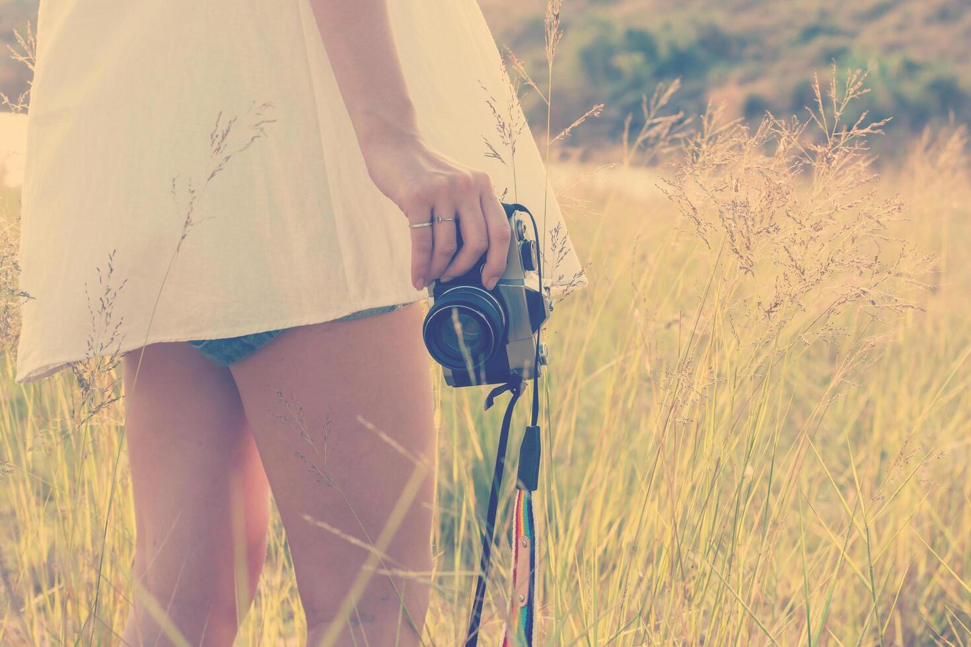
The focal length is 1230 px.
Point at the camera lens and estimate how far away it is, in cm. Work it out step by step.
Position in the image: (463, 327)
Edge pixels: (437, 361), (489, 294)
Size in pixels = √((489 - 437)² + (361 - 294)²) = 85 px
Actual size ≈ 5.9 cm
Depth = focal length · actual size / size in pixels = 1230 · 5.9 / 85 = 85.4 cm
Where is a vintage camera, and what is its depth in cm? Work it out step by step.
Position in the image: (491, 315)
Edge pixels: (458, 385), (531, 216)
Size in pixels = √((531 - 458)² + (385 - 216)²) = 184 px
Actual size ≈ 13.1 cm
Depth = focal length · actual size / size in pixels = 1230 · 13.1 / 184 = 87.6 cm
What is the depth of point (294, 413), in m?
0.85
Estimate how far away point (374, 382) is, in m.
0.86
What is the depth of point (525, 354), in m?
0.89
